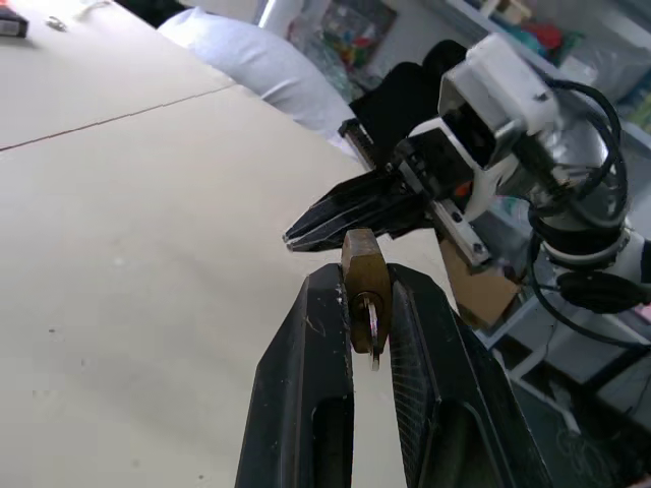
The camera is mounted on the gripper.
Input: How far does the padlock at pixel <365, 276> sit from point <599, 187>, in meters?
Output: around 0.24 meters
Input: I'd like the distance from the camera to point <302, 320>. (in meters)
Output: around 0.07 meters
Input: From this vantage point, how far off is the padlock at pixel <365, 276>, in meters?
Output: around 0.09 meters
Input: What depth would a depth sensor at the camera report for point <48, 17>, in meters?
Output: around 0.42 meters
Input: Which is nearest the camera out of point <206, 77> and point <479, 84>?
Output: point <479, 84>
Input: How far is point <302, 320> from point <48, 17>, in meters?
Output: around 0.52 meters
